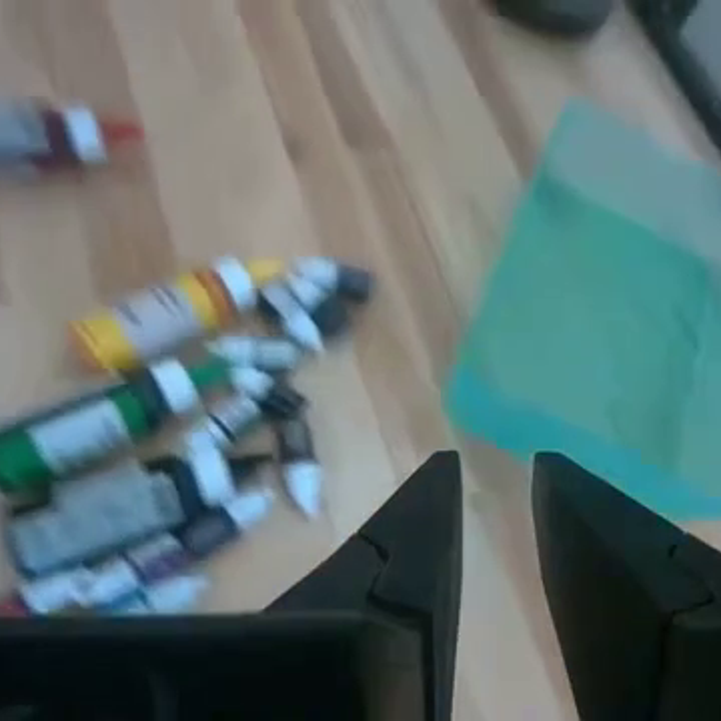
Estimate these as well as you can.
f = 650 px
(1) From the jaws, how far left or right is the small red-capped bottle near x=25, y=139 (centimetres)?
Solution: Left by 24.0 cm.
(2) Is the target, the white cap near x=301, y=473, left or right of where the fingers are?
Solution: Left.
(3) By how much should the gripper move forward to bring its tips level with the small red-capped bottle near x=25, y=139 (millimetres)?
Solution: Roughly 285 mm.
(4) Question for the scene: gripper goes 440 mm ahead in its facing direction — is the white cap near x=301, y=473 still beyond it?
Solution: No.
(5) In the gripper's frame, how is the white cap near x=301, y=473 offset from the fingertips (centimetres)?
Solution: Left by 8.0 cm, down by 11.7 cm and forward by 20.1 cm.
